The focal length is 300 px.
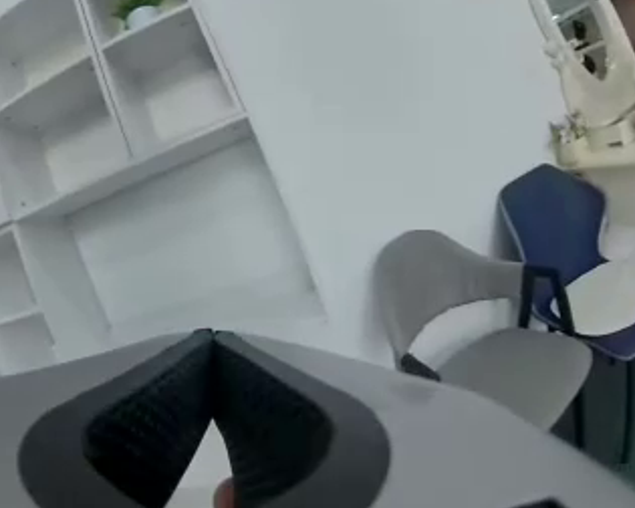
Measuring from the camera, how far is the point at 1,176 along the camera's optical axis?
1.649ft

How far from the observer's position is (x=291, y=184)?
884 mm

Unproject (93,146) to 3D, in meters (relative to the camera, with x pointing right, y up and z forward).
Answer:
(-0.697, 0.327, 0.743)

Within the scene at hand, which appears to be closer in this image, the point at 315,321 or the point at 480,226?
the point at 315,321

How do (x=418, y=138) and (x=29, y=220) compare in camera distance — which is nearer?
(x=29, y=220)

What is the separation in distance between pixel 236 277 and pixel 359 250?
38.1cm

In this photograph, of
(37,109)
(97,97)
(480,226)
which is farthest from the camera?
(480,226)

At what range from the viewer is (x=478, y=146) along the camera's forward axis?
0.986 metres

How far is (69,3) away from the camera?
1.685 feet

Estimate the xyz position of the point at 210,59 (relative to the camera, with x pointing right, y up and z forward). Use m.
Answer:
(-0.296, 0.589, 0.760)

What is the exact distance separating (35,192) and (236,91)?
27.46 inches

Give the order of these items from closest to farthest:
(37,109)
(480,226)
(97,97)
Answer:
(37,109), (97,97), (480,226)

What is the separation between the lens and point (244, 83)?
0.794 meters

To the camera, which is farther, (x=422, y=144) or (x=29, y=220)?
(x=422, y=144)

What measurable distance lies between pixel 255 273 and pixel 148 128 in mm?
539

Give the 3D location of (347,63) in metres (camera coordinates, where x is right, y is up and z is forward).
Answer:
(0.123, 0.570, 0.845)

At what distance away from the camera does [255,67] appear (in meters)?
0.790

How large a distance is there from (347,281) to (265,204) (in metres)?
0.346

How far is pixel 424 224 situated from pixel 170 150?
2.577 feet

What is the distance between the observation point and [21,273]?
0.761m

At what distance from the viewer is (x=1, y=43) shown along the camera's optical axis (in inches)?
18.25

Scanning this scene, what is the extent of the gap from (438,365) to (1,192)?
56.40 inches

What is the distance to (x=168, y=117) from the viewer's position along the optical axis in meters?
0.775
